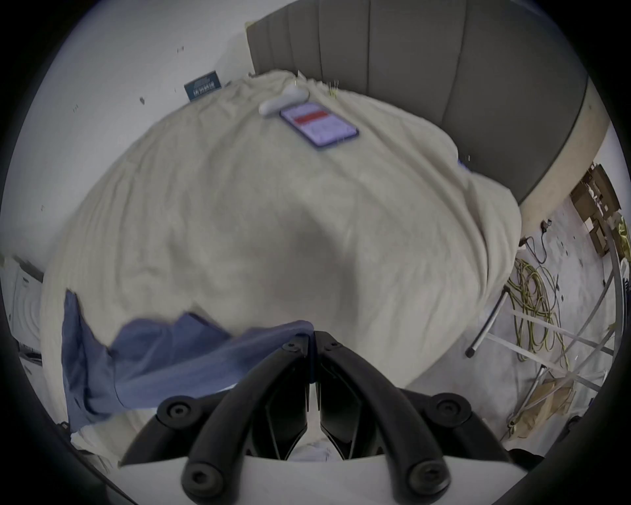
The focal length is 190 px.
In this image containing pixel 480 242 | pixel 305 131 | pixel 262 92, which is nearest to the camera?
pixel 480 242

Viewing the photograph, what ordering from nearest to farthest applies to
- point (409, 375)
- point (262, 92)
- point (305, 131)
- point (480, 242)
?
point (409, 375)
point (480, 242)
point (305, 131)
point (262, 92)

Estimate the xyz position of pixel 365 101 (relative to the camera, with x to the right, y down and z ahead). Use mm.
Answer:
(87, -262, 247)

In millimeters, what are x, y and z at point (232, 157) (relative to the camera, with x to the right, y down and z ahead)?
(-130, -150, 250)

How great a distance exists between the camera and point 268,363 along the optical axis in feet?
0.232

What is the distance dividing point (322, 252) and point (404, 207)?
0.342 ft

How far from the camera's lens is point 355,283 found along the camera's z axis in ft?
0.524

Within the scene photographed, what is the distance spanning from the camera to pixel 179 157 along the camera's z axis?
28.3cm

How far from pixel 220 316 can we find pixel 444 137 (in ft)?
1.130

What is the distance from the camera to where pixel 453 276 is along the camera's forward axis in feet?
0.499

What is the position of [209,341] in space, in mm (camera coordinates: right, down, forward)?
(-100, 83, 145)

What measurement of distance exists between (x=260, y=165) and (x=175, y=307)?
210mm

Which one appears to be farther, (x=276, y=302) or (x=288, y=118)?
(x=288, y=118)

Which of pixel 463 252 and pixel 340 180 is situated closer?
pixel 463 252

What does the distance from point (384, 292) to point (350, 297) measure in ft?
0.100

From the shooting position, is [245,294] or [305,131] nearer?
[245,294]

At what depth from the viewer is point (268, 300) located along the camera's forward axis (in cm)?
16.0

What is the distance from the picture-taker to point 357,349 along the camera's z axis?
0.137m

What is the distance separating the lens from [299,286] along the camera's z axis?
6.45 inches

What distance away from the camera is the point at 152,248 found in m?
0.195

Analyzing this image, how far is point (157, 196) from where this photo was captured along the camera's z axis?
0.783 feet

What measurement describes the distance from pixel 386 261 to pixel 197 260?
0.198 meters

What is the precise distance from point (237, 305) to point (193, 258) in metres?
0.083
